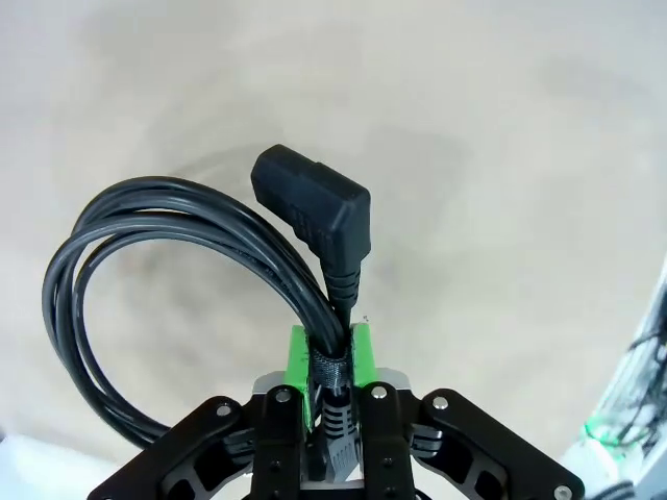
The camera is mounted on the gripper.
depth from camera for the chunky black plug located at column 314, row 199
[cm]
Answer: 10.6
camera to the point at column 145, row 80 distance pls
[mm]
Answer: 155
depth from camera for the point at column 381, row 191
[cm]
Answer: 18.1
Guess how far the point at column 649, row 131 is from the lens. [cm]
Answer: 16.4
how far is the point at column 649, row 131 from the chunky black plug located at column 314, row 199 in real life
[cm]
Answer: 21.8
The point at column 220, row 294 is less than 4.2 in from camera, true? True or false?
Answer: false
